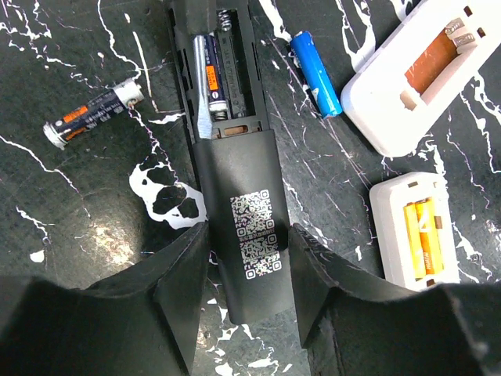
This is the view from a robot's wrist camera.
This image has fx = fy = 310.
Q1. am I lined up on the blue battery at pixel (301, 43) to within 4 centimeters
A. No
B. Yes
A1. A. No

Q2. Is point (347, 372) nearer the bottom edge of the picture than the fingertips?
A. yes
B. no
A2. A. yes

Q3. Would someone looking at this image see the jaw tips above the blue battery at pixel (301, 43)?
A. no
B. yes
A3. A. no

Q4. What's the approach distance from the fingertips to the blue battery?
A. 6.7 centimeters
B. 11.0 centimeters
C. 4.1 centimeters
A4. A. 6.7 centimeters

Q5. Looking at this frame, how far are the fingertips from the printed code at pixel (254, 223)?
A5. 1.0 centimeters.

